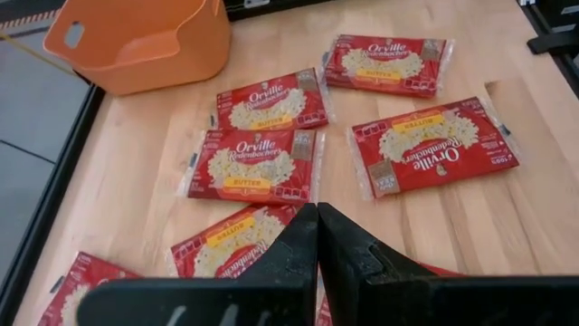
the spot at column 496, row 191 distance to camera (meters): 0.319
direct distance the spot at column 106, row 56–the spot at column 496, row 191 (meters): 0.670
the spot at column 235, row 225 to the spot at column 121, row 33 dist (meters): 0.482
camera-to-spot at column 121, row 33 distance (meters): 0.576
